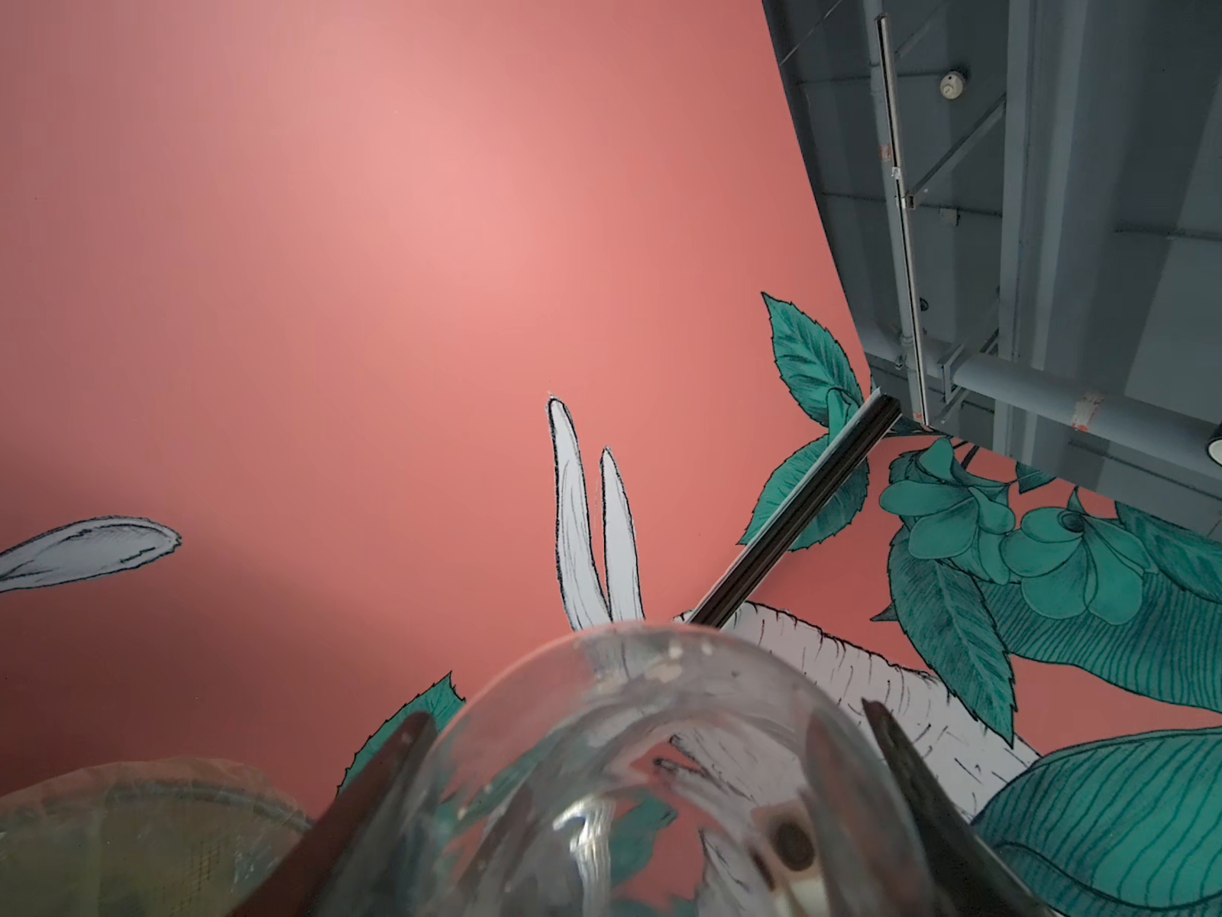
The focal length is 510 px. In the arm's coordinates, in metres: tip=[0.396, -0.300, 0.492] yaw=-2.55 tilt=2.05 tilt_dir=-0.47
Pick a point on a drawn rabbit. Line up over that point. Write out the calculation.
Drawn rabbit: at (91, 549)
Where the gripper would land: (620, 735)
Offset right in the picture: about -0.290 m
Offset up in the picture: about 0.248 m
Picture right, in the arm's axes = (cos(yaw), sin(yaw)) = (cos(-2.55), sin(-2.55)) = (-0.830, -0.558)
Picture up, in the arm's axes = (-sin(yaw), cos(yaw)) = (0.558, -0.830)
Move = offset right * picture right + offset up * picture up = -0.290 * (-0.830, -0.558) + 0.248 * (0.558, -0.830) = (0.379, -0.044) m
Target = tip + move = (0.396, -0.300) + (0.379, -0.044) = (0.775, -0.344) m
Length of the move = sqrt(0.379^2 + (-0.044)^2) = 0.382 m
Lined up already (within 0.02 m)? 0.382 >= 0.02, so no
